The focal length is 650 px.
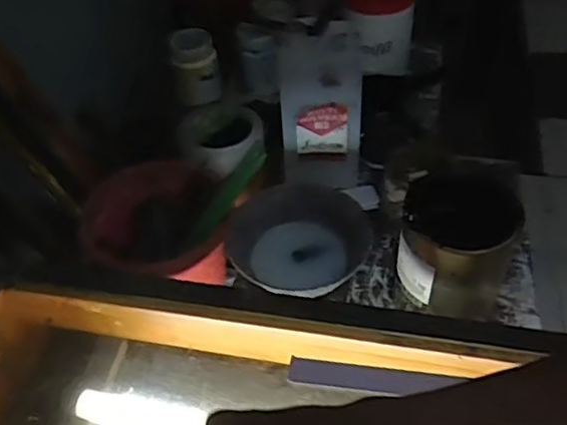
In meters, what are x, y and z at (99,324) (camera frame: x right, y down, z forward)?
(-0.166, 0.101, 0.590)

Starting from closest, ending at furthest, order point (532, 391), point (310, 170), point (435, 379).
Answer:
point (532, 391) → point (435, 379) → point (310, 170)

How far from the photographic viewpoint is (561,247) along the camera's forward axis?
173.8 centimetres

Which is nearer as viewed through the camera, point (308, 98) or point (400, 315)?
point (400, 315)

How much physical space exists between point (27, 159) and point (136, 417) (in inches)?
12.84

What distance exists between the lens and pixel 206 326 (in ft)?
1.774

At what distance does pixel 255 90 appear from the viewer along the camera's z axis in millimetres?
1007

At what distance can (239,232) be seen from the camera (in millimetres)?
750

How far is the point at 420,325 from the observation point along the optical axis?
517mm

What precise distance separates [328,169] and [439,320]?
1.147ft

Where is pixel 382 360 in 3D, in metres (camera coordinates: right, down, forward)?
(0.079, 0.118, 0.519)

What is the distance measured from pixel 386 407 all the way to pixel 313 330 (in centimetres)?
16.9

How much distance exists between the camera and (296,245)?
759 millimetres

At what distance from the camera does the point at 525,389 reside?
363 millimetres

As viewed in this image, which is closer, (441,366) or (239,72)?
(441,366)

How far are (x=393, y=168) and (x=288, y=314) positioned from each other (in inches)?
13.92

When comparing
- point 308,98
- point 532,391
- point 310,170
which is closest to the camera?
point 532,391

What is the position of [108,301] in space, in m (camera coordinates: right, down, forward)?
(-0.149, 0.076, 0.555)

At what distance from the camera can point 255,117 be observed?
31.27 inches

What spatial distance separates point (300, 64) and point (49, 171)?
0.311 meters

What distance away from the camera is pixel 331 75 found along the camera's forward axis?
72.4cm

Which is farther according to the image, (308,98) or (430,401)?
(308,98)

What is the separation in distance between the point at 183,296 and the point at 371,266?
0.289 m
